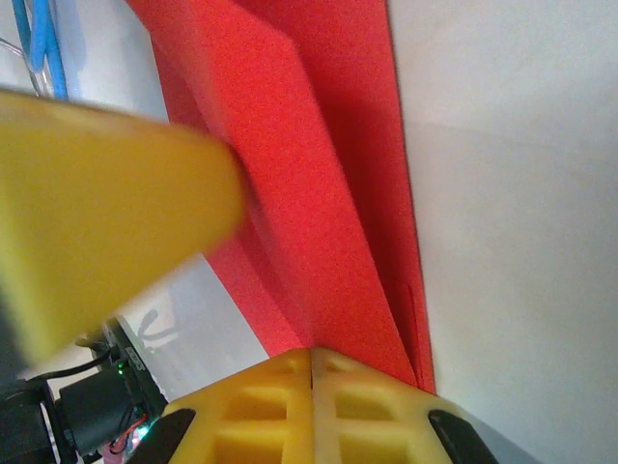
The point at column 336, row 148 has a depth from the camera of seven centimetres.
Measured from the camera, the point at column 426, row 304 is six centimetres away.
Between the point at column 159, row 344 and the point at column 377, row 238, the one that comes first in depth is the point at column 377, row 238.
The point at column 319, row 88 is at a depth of seven centimetres.
